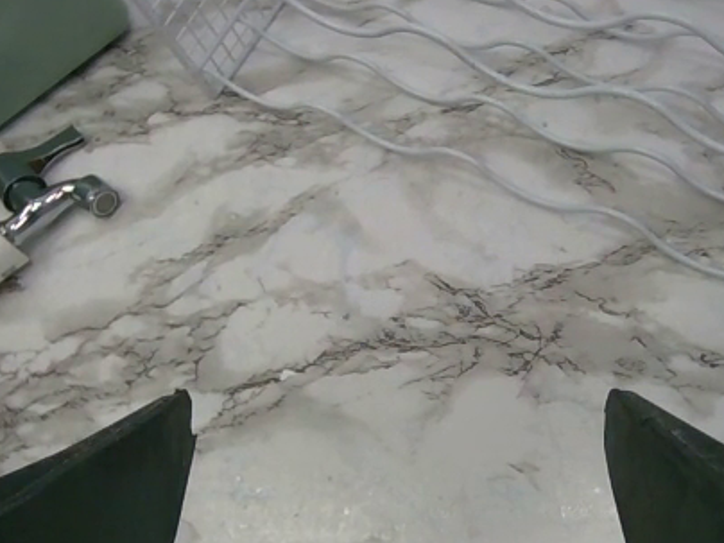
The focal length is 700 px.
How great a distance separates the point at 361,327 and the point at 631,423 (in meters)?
0.263

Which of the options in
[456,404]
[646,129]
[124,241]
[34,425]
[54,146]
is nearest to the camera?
[456,404]

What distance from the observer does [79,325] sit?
432 mm

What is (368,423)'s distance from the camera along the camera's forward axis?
1.173 feet

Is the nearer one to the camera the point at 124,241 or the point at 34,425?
the point at 34,425

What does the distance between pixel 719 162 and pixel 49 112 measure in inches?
17.24

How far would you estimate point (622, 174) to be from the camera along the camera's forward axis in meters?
0.376

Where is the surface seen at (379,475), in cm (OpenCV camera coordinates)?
(0.9, 10.2, 34.5)

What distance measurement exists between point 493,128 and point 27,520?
0.361m

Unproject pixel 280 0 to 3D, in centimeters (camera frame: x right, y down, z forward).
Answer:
(-5.5, -18.4, 49.8)

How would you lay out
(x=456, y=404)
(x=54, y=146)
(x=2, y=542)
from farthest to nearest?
(x=54, y=146) → (x=456, y=404) → (x=2, y=542)

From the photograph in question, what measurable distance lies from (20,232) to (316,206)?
7.24 inches

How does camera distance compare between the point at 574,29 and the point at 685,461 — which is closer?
the point at 685,461

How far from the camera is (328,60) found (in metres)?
0.466

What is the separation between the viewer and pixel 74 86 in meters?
0.518

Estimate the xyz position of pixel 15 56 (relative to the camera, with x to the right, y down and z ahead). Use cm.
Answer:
(-22.2, -13.7, 47.9)

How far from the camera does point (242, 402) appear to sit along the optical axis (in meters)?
0.382

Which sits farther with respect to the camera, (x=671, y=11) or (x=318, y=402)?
(x=671, y=11)

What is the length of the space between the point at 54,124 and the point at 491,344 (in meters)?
0.345

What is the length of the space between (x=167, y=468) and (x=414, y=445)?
0.737 feet

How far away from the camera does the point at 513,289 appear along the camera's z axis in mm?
366

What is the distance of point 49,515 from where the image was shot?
95 mm

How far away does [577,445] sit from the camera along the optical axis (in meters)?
0.325
